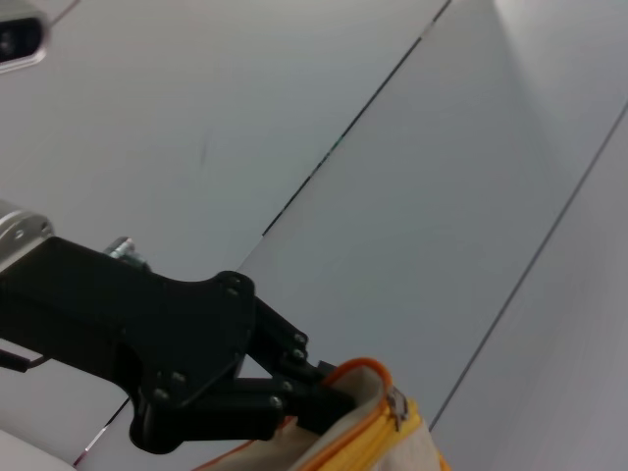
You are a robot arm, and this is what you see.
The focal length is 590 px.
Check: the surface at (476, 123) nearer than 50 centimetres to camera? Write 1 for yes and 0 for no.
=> 0
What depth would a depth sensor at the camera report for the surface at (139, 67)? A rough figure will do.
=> 77 centimetres
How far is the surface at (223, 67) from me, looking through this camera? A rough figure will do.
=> 84 centimetres
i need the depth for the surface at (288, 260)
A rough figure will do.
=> 88 centimetres
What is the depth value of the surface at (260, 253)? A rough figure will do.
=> 92 centimetres
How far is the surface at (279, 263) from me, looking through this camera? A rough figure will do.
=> 89 centimetres
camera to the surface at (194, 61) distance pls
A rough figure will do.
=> 82 centimetres
